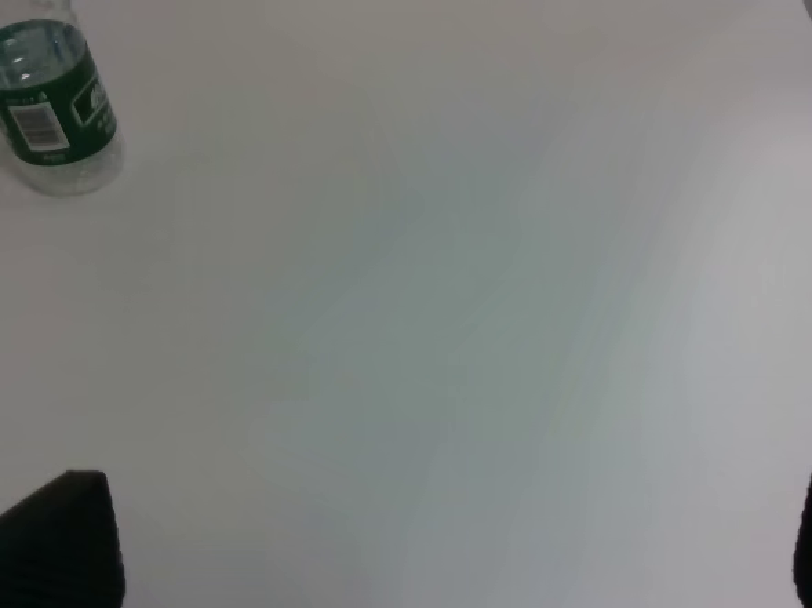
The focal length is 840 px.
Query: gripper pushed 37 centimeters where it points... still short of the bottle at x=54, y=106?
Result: No
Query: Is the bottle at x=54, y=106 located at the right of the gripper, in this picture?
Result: No
